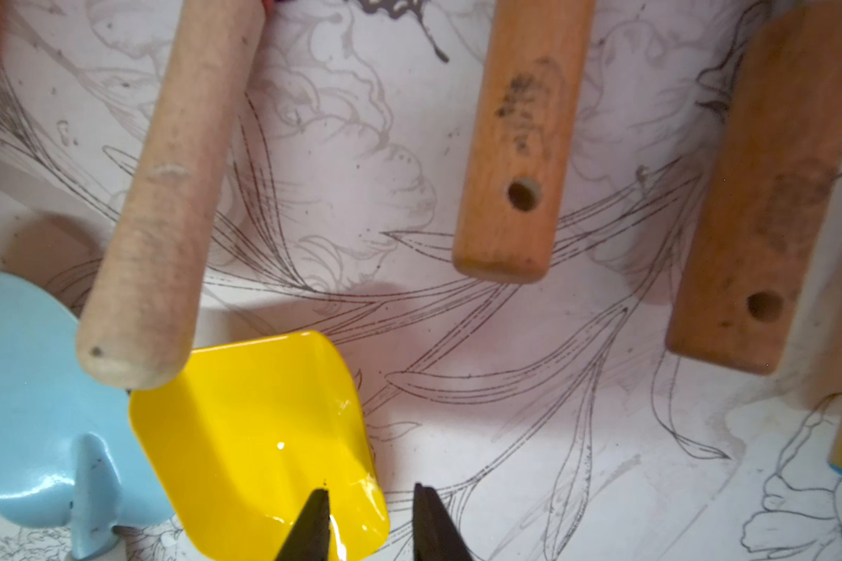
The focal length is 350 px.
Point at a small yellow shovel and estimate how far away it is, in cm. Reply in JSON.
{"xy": [250, 433], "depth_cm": 12.2}
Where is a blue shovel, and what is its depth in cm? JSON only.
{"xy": [57, 466], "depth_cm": 12.5}
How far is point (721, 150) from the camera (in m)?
0.09
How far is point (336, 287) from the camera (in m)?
0.11
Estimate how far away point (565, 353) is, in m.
0.12
